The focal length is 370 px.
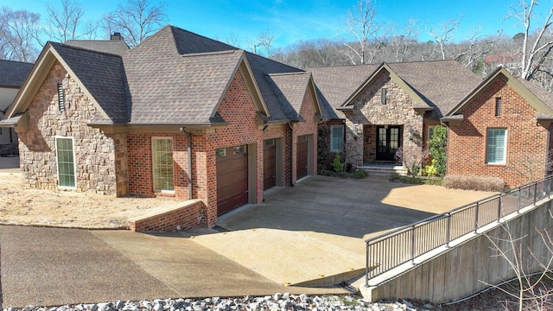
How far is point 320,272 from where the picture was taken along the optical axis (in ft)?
24.8

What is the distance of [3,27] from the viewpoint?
49.9 metres

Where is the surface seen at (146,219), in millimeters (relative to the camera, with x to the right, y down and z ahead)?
(-3121, 1545, 8961)

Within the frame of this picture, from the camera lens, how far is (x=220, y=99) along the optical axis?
1055 cm

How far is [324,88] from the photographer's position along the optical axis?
25.1 metres

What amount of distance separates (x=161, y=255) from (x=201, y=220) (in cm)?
320

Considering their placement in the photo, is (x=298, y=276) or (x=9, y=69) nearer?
(x=298, y=276)

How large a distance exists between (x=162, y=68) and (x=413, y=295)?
1022 centimetres

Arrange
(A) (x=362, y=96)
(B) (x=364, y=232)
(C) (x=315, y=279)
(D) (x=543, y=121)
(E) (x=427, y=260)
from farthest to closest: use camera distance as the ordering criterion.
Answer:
(A) (x=362, y=96)
(D) (x=543, y=121)
(B) (x=364, y=232)
(E) (x=427, y=260)
(C) (x=315, y=279)

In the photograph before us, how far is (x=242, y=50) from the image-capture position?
38.6 feet

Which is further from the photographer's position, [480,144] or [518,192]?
[480,144]

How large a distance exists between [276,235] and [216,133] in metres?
3.43

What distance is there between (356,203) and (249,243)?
6.03 metres

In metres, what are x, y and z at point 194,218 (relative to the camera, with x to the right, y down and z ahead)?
(-2.28, 1.75, 10.43)

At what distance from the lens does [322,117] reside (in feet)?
67.5

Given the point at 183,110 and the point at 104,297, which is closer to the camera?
the point at 104,297

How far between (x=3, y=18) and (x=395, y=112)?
54401 millimetres

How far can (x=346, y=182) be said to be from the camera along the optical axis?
1844 cm

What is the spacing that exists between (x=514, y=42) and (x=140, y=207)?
62.8 metres

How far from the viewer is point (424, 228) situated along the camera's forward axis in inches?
384

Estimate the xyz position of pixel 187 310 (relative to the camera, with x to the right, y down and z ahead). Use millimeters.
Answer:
(-1280, 2220, 5344)

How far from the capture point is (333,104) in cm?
2325

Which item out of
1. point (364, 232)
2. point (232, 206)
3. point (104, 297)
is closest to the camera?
point (104, 297)
